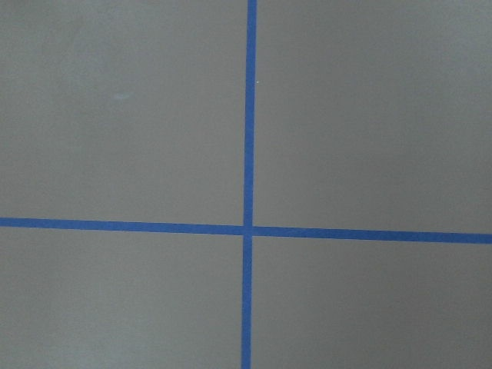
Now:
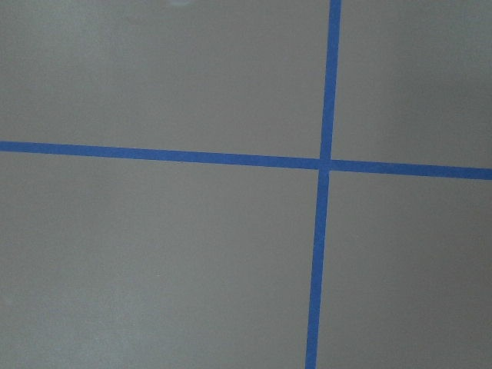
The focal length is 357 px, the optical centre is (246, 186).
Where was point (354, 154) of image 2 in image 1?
[272, 220]
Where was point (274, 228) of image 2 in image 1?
[206, 288]
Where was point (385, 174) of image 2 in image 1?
[300, 237]
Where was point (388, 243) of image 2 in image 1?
[306, 299]
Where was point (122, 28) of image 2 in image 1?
[74, 118]
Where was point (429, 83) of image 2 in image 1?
[332, 159]
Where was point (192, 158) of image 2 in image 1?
[134, 228]
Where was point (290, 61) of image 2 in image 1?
[215, 143]
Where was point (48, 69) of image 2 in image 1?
[13, 154]
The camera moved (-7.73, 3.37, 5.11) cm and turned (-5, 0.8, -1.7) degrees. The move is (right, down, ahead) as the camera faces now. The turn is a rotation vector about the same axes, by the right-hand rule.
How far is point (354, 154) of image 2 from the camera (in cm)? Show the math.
In image 1: (272, 220)
Lens distortion: small
Corrected for the turn = (272, 220) rotated by (5, -0.8, 1.7) degrees = (266, 189)
Shift in x = 266 - 354 = -88 px
Pixels from centre = 266 - 246 = 20 px
Depth = (focal length * move right - pixels from centre * move ahead) / shift = (357 * (-7.73) - 20 * 5.11) / (-88) = (-2759.61 - 102.2) / (-88) = -2861.81 / (-88) = 32.5 cm
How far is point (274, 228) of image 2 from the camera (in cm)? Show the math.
In image 1: (206, 288)
Lens distortion: small
Corrected for the turn = (206, 288) rotated by (5, -0.8, 1.7) degrees = (199, 254)
Shift in x = 199 - 274 = -75 px
Pixels from centre = 199 - 246 = -47 px
Depth = (focal length * move right - pixels from centre * move ahead) / shift = (357 * (-7.73) - (-47) * 5.11) / (-75) = (-2759.61 - (-240.17)) / (-75) = -2519.44 / (-75) = 33.6 cm
